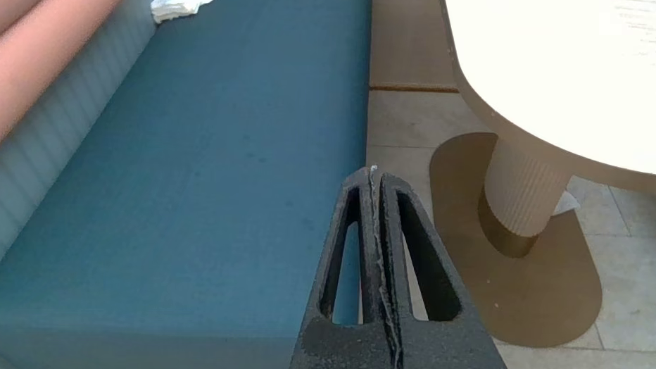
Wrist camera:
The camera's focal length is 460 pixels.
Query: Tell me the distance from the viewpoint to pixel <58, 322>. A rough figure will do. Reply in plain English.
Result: I'd estimate 59cm.
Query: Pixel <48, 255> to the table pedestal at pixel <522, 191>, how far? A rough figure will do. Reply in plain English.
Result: 93cm or so.
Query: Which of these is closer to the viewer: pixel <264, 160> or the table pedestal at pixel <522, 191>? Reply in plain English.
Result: Pixel <264, 160>, by the look of it.
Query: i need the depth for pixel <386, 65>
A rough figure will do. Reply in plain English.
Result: Its depth is about 173cm.
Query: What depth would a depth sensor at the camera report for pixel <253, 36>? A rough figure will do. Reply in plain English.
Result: The camera is 109cm from pixel <253, 36>.
